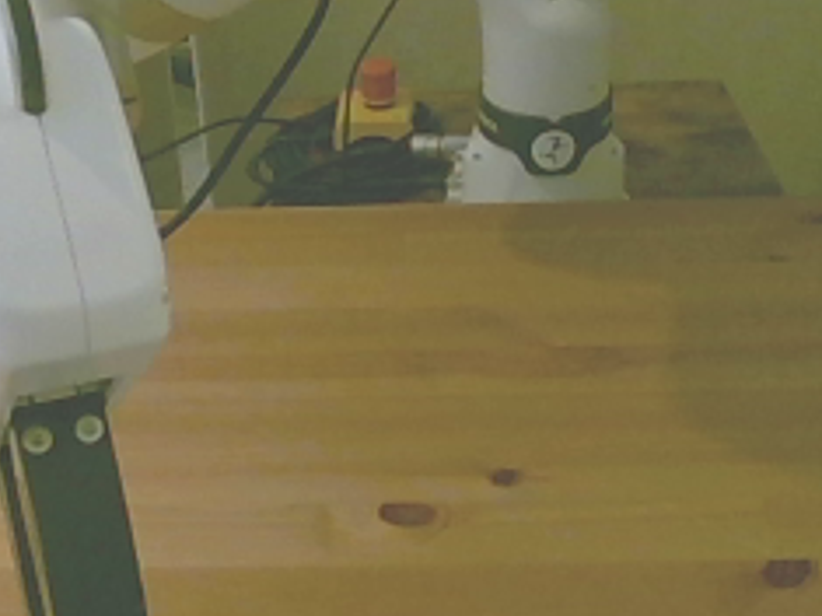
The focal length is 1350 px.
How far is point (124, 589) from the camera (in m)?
0.308
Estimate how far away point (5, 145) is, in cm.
24.8
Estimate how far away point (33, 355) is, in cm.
24.4
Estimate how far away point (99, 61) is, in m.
0.261
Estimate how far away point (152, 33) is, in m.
0.428
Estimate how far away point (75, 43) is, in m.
0.262
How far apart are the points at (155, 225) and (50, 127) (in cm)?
2.7
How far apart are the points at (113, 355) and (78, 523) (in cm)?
6.3
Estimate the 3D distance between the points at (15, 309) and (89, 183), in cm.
2.8
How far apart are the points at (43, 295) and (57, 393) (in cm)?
7.1
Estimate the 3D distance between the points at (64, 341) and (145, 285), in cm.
1.8
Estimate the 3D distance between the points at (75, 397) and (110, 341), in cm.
6.2
